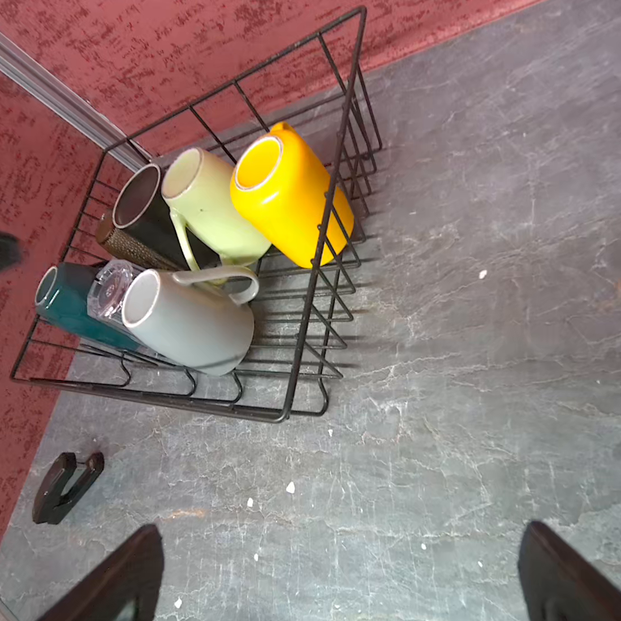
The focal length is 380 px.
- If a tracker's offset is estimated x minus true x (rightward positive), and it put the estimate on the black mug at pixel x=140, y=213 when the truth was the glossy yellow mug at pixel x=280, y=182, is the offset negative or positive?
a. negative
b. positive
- a
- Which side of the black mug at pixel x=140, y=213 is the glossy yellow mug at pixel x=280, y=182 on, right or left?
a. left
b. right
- b
